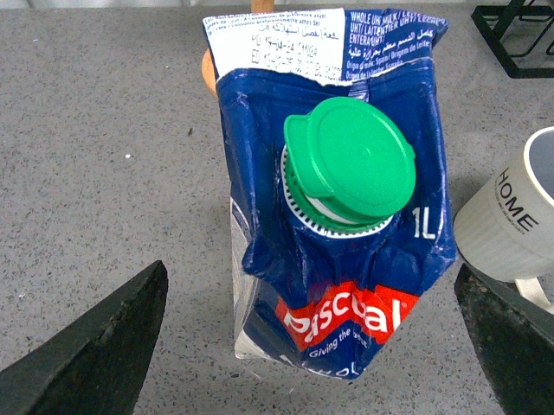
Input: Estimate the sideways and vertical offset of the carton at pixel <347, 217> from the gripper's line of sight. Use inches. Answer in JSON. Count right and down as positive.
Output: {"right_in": 0.2, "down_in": -1.1}
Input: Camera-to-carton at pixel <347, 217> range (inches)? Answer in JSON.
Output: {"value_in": 2.9}
